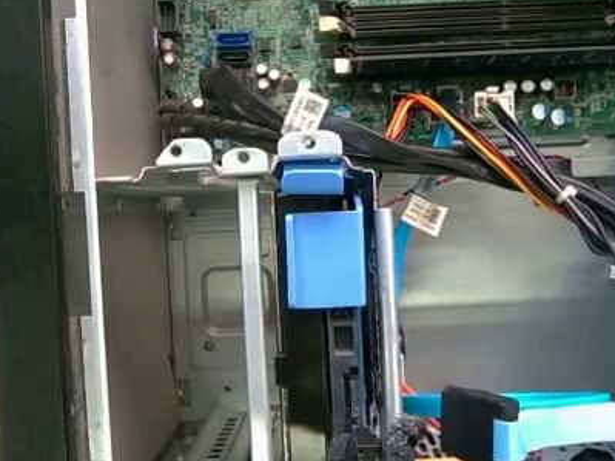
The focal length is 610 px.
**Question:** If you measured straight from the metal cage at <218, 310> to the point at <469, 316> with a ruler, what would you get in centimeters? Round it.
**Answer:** Around 13cm.

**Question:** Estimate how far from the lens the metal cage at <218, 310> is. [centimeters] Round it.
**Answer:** Around 33cm.

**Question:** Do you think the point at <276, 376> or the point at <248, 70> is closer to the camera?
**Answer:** The point at <276, 376>.

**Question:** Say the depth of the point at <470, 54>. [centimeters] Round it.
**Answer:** Around 28cm.

